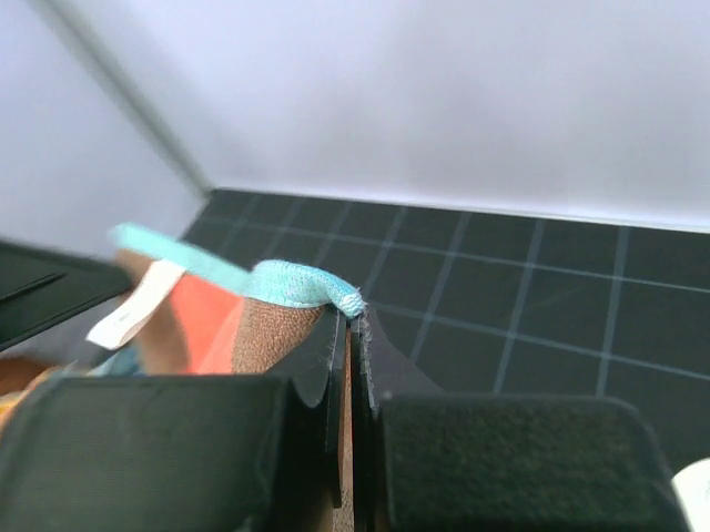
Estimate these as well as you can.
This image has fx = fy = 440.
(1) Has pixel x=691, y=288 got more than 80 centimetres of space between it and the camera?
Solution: no
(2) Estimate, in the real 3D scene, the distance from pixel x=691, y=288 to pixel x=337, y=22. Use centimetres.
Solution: 53.7
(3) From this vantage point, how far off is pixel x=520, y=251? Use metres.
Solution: 0.614
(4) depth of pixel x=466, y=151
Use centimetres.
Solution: 62.0
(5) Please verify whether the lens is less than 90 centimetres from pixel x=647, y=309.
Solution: yes
